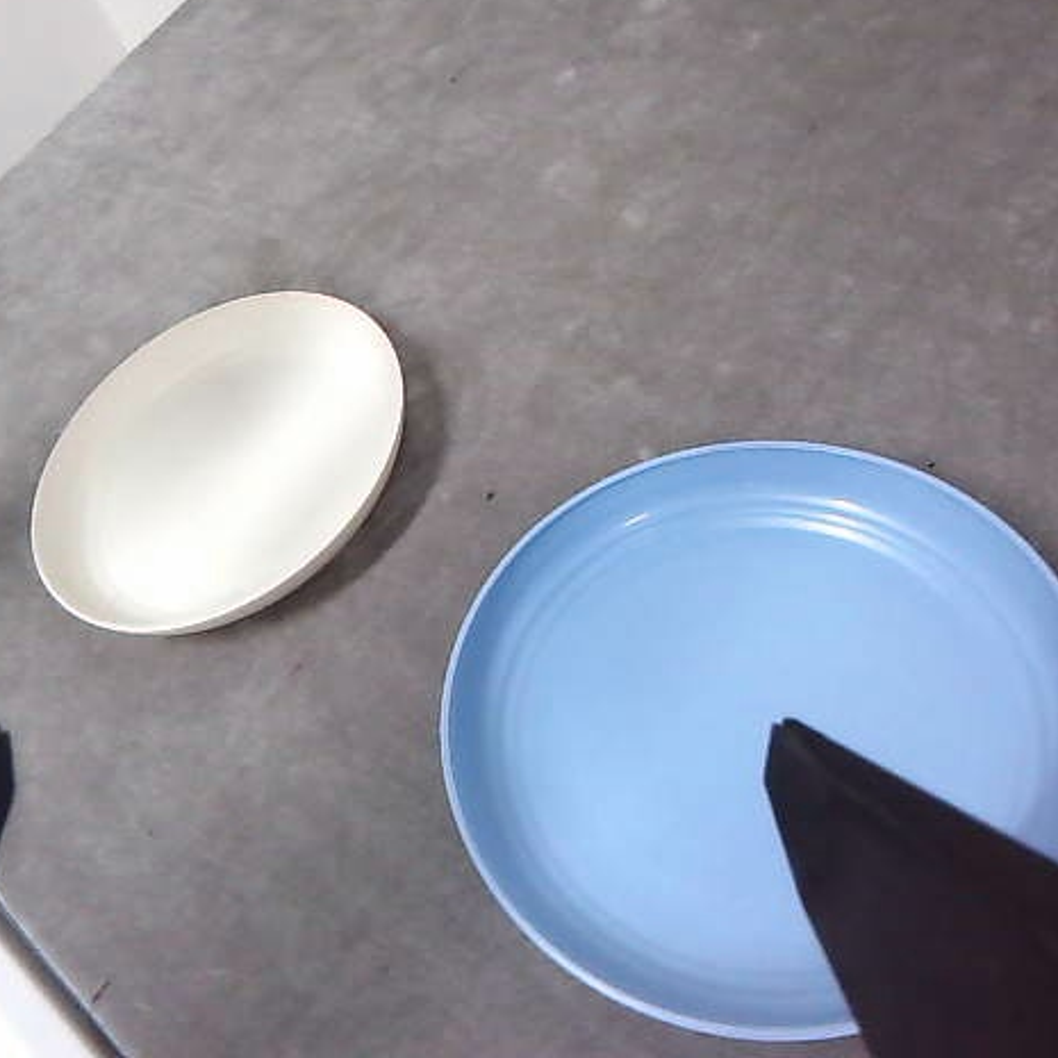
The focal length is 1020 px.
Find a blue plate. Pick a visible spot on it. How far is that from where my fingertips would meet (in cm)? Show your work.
Where the fingertips would meet: pixel (397, 755), depth ≈ 12.3 cm
Blue plate: pixel (726, 590), depth ≈ 36.5 cm
Forward = object depth - fingertip depth = 36.5 - 12.3 = 24.2 cm
Right of the fingertips ≈ 11.9 cm
Down from the fingertips ≈ -0.1 cm
Total distance = √(forward² + right² + down²) = √(24.2² + 11.9² + (-0.1)²) = 27.0 cm
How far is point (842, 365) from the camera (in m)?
0.403
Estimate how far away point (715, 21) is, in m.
0.547
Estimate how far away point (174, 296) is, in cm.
61.2
